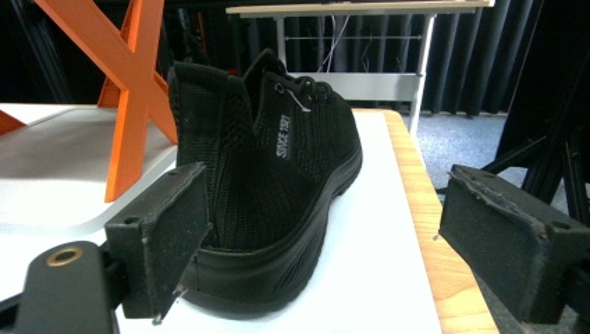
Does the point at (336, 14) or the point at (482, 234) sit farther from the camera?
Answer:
the point at (336, 14)
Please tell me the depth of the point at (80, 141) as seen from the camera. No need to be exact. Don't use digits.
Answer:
three hundred fifty-three millimetres
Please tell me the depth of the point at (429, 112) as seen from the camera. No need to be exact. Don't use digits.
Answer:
two thousand one hundred forty-nine millimetres
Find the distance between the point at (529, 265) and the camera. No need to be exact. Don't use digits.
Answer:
sixty-four millimetres
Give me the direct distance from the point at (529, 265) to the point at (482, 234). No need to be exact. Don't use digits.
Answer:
fourteen millimetres
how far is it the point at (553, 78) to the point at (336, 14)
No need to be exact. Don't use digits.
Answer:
eight hundred twelve millimetres
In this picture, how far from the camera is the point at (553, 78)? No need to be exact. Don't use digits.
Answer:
one thousand nine millimetres
